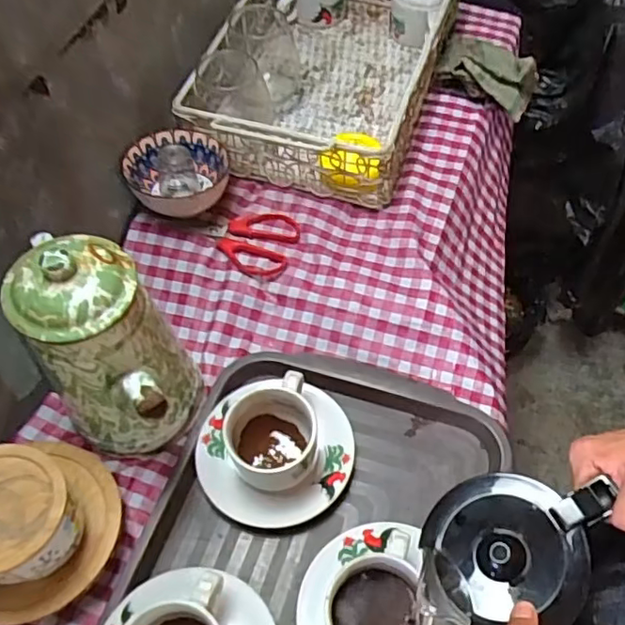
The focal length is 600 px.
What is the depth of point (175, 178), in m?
0.615
